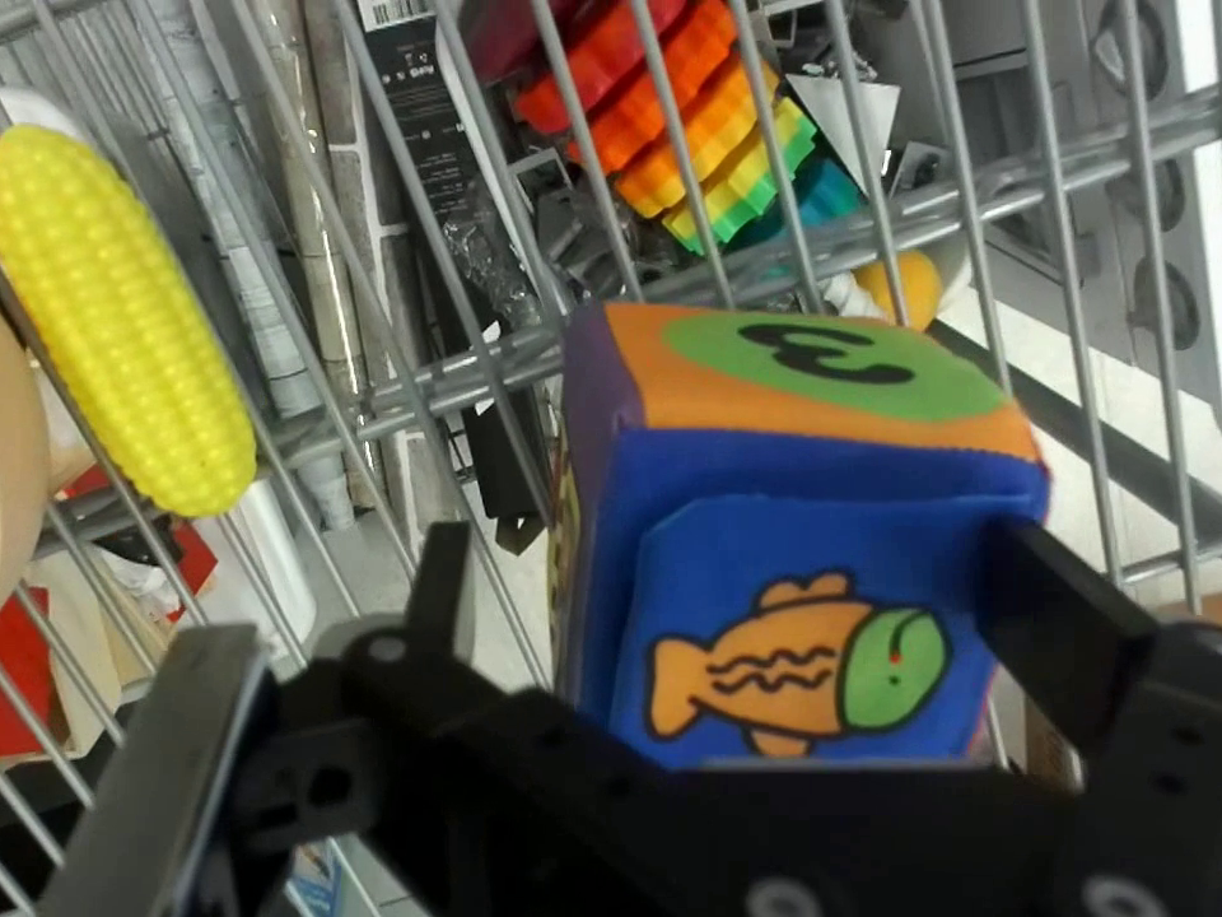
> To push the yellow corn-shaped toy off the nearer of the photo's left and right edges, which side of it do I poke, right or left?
right
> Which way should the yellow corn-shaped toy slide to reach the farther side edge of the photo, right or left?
right
